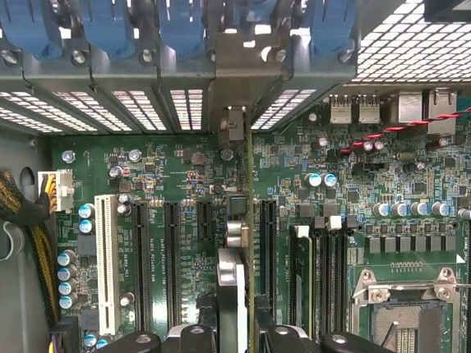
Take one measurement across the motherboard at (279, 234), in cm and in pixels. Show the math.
Real size ~ 27.6 cm
Edges: (56, 219), (468, 247)
Size in pixels = sqrt((468 - 56)**2 + (247 - 219)**2) = 413 px
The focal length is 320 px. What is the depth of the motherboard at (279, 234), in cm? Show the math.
Depth = focal length * real size / size in pixels = 320 * 27.6 / 413 = 21.4 cm
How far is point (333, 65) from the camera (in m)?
0.101
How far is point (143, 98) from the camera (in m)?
0.121
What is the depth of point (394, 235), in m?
0.215
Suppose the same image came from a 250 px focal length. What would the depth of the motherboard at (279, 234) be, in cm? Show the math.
Depth = focal length * real size / size in pixels = 250 * 27.6 / 413 = 16.7 cm
